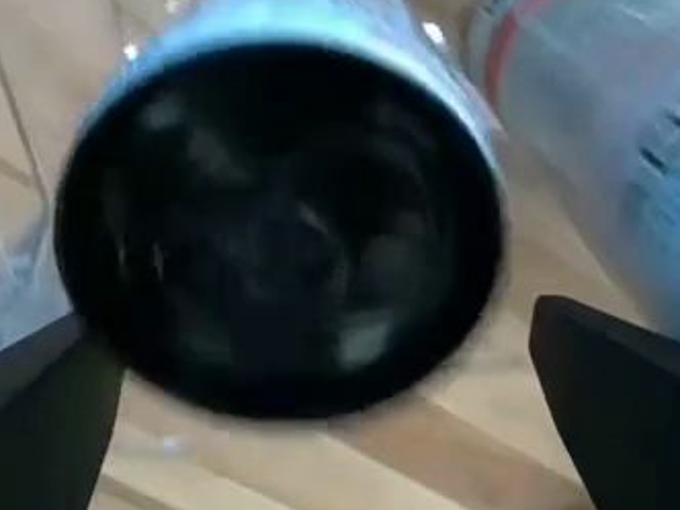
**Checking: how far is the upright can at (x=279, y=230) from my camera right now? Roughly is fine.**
Judging by eye, the upright can at (x=279, y=230) is 84 mm from the camera.

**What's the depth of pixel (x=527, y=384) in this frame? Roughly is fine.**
The camera is separated from pixel (x=527, y=384) by 302 mm.

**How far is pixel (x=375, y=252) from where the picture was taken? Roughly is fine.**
The range from the camera to pixel (x=375, y=252) is 85 mm.

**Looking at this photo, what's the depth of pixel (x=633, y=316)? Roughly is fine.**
From where the picture was taken, pixel (x=633, y=316) is about 282 mm away.

